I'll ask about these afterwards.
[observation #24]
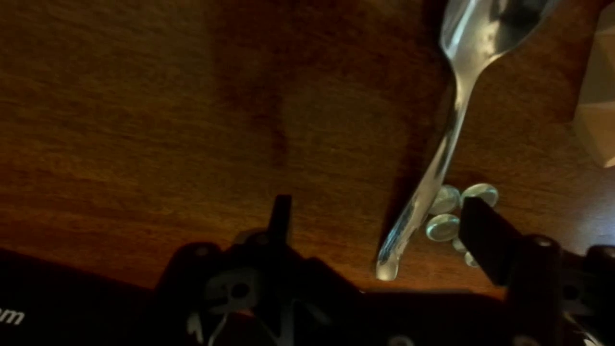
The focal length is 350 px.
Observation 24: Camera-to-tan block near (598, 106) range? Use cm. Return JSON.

{"value_cm": 15.3}

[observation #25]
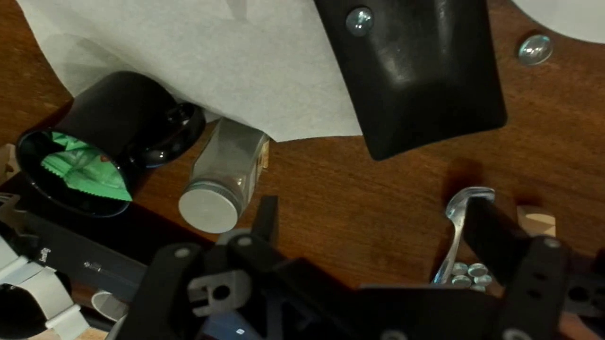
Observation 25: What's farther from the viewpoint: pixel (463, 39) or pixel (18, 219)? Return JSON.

{"value": "pixel (18, 219)"}

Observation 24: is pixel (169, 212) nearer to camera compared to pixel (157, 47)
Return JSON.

{"value": false}

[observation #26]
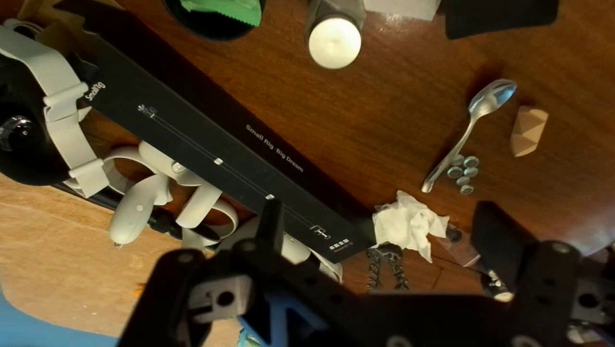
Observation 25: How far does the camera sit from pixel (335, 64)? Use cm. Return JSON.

{"value_cm": 26.9}

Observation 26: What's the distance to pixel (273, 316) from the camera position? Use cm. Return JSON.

{"value_cm": 9.8}

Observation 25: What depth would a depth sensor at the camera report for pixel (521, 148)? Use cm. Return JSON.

{"value_cm": 29.8}

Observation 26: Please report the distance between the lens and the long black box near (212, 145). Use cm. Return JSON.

{"value_cm": 41.0}

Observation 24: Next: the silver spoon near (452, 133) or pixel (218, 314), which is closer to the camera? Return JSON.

{"value": "pixel (218, 314)"}

